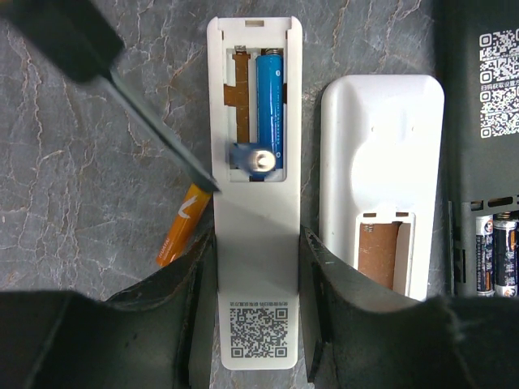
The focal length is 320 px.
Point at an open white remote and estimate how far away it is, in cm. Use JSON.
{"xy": [258, 267], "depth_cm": 13.3}
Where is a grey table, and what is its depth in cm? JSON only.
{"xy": [89, 186], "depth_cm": 14.6}
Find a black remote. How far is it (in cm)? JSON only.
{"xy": [474, 89], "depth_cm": 12.7}
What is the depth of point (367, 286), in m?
0.081
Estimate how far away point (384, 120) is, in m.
0.123
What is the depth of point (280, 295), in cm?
13.6
